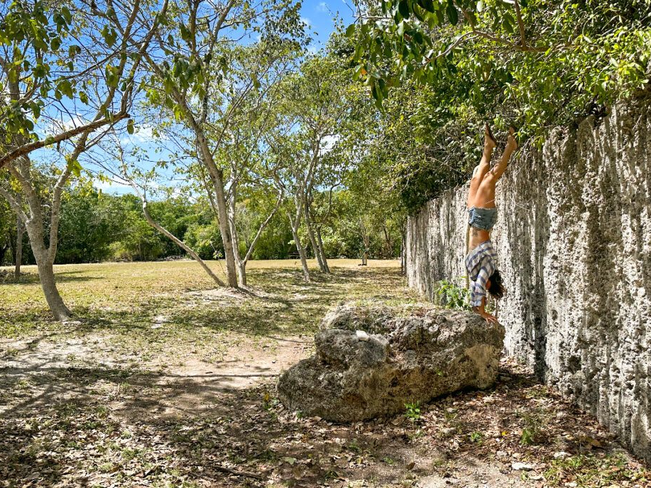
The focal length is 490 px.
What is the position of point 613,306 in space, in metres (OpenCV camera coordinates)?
(1.96, 0.43, 3.36)

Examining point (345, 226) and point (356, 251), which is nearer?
point (345, 226)

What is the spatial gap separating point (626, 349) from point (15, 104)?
182 inches

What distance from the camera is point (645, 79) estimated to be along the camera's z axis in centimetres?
288

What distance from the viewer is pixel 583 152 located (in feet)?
12.3

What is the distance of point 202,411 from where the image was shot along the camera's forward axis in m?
4.94

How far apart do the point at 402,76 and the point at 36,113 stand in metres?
2.60

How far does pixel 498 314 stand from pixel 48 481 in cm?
504

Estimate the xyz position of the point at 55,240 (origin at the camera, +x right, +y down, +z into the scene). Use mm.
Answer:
(-5292, -63, 9629)

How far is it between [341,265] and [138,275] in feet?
41.9

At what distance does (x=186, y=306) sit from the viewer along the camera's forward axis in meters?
12.5

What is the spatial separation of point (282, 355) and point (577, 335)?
4.37 m

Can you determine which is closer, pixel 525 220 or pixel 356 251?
pixel 525 220

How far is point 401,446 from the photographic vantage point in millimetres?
3786

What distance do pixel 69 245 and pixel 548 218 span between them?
147ft

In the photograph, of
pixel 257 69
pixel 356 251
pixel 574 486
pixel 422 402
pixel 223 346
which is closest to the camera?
pixel 574 486

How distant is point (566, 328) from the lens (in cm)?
409

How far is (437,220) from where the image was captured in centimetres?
1049

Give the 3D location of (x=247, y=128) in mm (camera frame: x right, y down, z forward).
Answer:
(-2708, -4023, 17060)

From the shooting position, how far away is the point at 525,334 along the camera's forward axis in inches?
204

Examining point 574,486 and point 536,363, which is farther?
point 536,363

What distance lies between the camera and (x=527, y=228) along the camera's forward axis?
16.6ft

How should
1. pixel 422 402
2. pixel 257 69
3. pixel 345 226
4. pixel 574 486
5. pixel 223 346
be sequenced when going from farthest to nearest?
pixel 345 226
pixel 257 69
pixel 223 346
pixel 422 402
pixel 574 486
